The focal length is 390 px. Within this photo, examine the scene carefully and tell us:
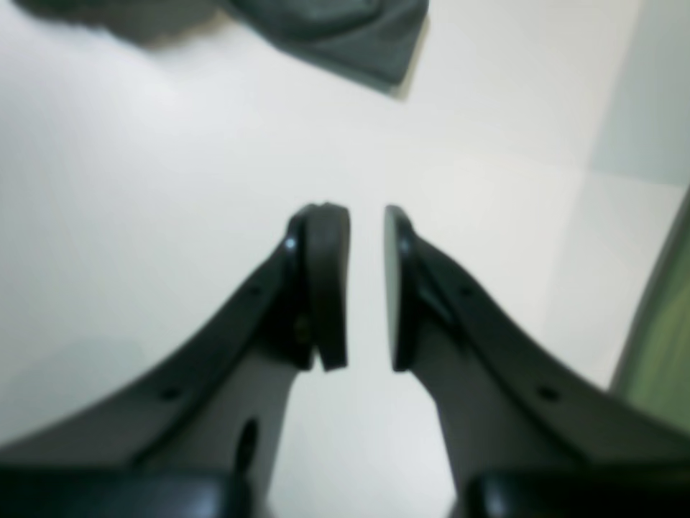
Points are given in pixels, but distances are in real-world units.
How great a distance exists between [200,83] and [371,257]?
0.496ft

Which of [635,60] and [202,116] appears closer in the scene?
[202,116]

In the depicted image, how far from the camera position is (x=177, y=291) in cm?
23.1

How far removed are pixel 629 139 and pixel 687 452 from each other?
1.258ft

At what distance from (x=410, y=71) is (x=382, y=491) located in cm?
28.9

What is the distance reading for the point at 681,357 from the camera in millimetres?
323

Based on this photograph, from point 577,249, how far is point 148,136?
31.8cm

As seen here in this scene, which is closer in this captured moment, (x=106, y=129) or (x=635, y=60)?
(x=106, y=129)

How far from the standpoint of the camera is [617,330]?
313 millimetres

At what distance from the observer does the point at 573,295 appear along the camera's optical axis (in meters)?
0.30

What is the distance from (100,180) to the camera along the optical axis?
22.6 centimetres

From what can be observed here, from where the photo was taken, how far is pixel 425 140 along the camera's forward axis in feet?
0.93

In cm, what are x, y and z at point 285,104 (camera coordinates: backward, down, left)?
(-25.8, -10.0, 3.8)

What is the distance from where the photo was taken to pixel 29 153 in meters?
0.22

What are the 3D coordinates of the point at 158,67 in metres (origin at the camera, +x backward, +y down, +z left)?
(-0.240, -0.114, 0.111)

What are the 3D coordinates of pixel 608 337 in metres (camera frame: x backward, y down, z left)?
(-0.310, 0.063, -0.215)

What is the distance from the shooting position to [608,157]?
32.7 centimetres

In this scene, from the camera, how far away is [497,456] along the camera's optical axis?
0.206 feet

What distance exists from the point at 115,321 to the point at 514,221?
274 millimetres

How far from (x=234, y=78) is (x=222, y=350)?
0.751ft
